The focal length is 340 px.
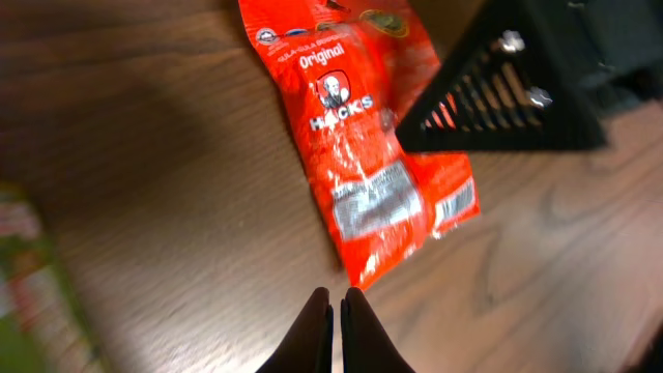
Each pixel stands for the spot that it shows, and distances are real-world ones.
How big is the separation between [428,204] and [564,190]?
174mm

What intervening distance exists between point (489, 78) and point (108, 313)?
0.185m

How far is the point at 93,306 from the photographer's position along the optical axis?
0.143 m

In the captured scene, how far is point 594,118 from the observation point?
0.346ft

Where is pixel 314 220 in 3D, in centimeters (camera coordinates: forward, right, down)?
(18.9, -1.1, 1.8)

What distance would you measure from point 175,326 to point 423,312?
0.475ft

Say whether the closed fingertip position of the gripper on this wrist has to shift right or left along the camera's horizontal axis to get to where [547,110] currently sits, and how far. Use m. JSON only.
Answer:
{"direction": "right", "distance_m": 0.074}

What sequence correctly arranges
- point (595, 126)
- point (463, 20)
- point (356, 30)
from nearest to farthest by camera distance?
point (595, 126), point (356, 30), point (463, 20)

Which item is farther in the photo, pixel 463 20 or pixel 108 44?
pixel 463 20

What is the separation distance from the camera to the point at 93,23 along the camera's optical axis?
0.150 m

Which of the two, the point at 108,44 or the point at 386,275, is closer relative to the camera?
the point at 108,44

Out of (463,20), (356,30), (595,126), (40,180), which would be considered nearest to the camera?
(595,126)

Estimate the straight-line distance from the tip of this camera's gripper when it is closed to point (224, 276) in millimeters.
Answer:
90

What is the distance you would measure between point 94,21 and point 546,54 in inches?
7.26

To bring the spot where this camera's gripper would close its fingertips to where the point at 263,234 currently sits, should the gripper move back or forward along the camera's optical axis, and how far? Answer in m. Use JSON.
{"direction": "forward", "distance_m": 0.081}

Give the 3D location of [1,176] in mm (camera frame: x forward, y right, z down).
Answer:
(133, -133, -4)

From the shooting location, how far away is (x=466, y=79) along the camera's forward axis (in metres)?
0.134

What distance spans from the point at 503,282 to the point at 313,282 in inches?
5.98

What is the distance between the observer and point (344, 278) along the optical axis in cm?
19.4

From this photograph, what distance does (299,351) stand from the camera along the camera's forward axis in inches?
2.37

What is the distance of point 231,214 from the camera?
170 millimetres

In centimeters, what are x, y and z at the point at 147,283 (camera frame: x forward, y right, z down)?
(15.2, -8.5, 4.4)

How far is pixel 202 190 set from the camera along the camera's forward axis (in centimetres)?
16.5

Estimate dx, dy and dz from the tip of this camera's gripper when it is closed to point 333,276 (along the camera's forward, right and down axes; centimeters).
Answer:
(9.6, 0.0, 1.7)

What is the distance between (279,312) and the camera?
0.177m

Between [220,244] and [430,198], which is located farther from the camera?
[430,198]

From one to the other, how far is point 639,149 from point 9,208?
0.493 m
